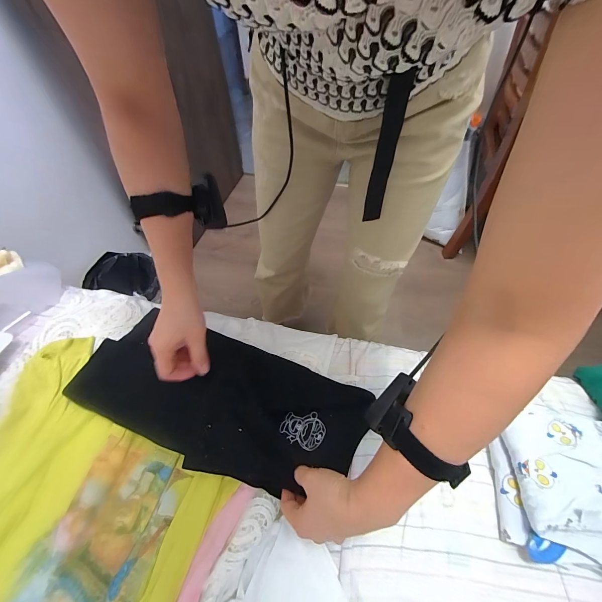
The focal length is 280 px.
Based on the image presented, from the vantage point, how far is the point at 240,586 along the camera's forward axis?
30.7 cm

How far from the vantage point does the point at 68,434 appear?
1.326 ft

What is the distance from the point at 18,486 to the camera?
0.361 metres

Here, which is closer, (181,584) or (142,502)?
(181,584)

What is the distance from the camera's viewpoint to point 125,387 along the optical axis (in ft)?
1.460

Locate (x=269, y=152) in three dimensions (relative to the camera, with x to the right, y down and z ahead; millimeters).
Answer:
(-56, -263, 502)

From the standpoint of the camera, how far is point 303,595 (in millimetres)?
314

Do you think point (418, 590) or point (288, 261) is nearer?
point (418, 590)

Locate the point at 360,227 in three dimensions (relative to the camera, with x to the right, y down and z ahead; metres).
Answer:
(0.112, -0.138, 0.533)

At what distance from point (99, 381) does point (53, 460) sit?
0.109 meters

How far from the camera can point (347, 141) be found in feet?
1.467

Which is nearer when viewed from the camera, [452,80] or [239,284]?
[452,80]

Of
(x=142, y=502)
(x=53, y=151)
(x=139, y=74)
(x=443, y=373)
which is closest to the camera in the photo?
(x=443, y=373)

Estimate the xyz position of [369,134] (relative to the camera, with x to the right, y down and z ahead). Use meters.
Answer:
(0.102, -0.248, 0.423)

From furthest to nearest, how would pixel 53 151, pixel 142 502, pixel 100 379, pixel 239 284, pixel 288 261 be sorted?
pixel 239 284, pixel 53 151, pixel 288 261, pixel 100 379, pixel 142 502

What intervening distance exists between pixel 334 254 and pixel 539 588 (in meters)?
1.084

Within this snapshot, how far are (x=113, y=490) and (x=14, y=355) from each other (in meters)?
0.303

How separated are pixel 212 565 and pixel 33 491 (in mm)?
257

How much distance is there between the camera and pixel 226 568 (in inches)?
12.18

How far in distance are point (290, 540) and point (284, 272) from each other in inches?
21.28

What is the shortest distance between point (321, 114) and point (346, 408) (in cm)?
43.1

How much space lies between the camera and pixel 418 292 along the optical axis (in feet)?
4.200

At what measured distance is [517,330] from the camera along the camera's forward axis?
7.41 inches
